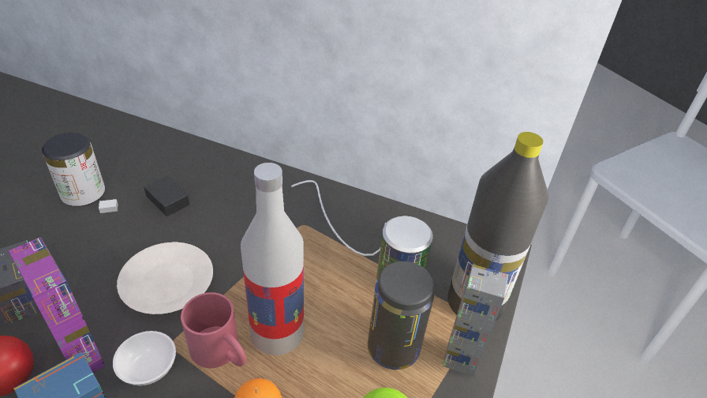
Tell me how far it is between the box at <475, 319> and the point at <570, 245>. Answer in a sentence. Answer: I'd say 1.459m.
Tell me how far into the scene the block at <166, 196> sits, measured from the camera. Tell me briefly. Answer: 0.963m from the camera.
Range to the can at <73, 168>? Tell me briefly. Answer: Roughly 0.910m from the viewpoint.
Quick one: depth of the point at <570, 245>? Answer in a sentence. Answer: Its depth is about 2.003m.
Let me know the depth of the box at <475, 319>. Answer in a sentence. Answer: Its depth is about 0.689m.
What's the depth to the bottle at <273, 268>? Answer in a sentence. Answer: The bottle at <273, 268> sits about 0.649m away.
Please tell me the depth of the point at <239, 63> as seen from the camera. Tell me briefly. Answer: 1.323m.
